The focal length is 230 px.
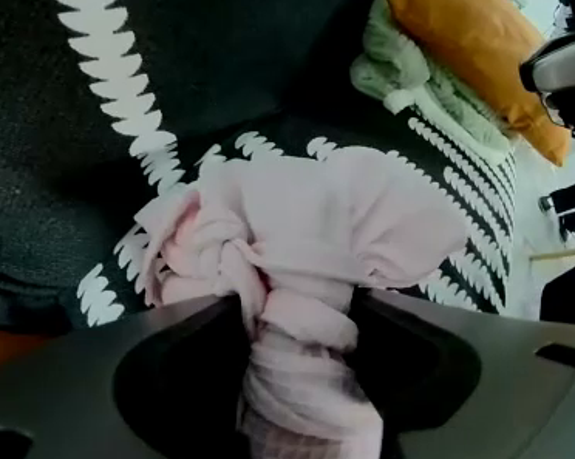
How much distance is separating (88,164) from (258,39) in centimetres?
20.4

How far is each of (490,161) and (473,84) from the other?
20.1cm

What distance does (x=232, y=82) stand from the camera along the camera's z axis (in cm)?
21.0

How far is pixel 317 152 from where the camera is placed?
1.014 ft

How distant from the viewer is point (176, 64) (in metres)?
0.148

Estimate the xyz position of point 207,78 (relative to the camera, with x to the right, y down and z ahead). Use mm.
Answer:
(-76, -139, 182)

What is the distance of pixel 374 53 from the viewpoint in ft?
1.020

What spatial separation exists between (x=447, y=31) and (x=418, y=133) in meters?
0.182

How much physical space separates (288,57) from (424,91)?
0.950 feet

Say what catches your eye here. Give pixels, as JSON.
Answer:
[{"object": "cloth", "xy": [292, 348]}]

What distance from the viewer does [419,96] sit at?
0.361 meters

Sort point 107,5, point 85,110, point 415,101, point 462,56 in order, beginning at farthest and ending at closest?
point 415,101 > point 462,56 > point 85,110 > point 107,5

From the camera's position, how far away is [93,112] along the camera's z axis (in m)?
0.122

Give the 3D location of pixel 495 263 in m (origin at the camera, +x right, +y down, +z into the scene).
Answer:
(0.341, 0.073, 0.320)

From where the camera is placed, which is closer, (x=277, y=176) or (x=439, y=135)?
(x=277, y=176)

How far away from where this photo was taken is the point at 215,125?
0.236 m

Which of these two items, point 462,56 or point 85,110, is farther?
point 462,56

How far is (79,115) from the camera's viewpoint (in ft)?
0.377
